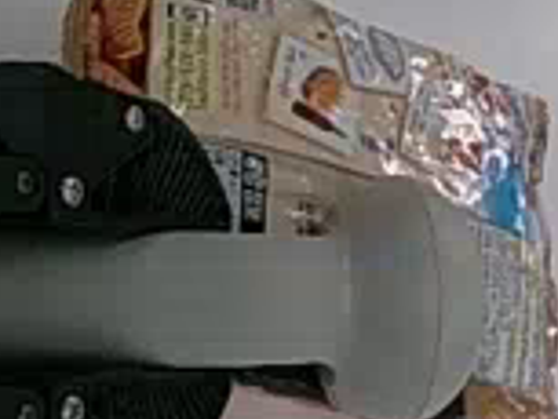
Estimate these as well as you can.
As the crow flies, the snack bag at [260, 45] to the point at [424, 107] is 66 millimeters.
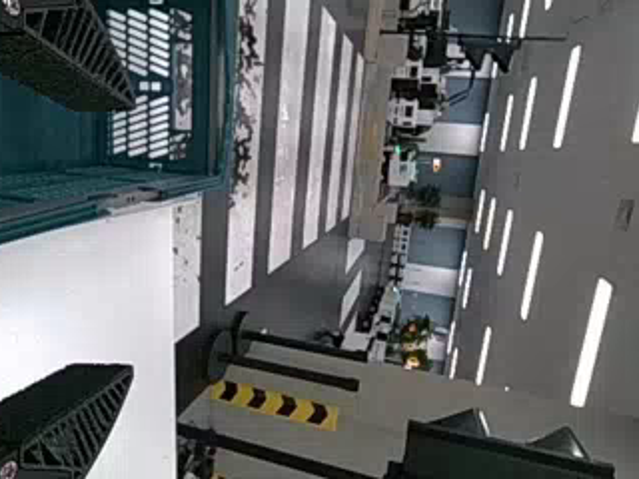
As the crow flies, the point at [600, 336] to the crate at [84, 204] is 4417 millimeters.
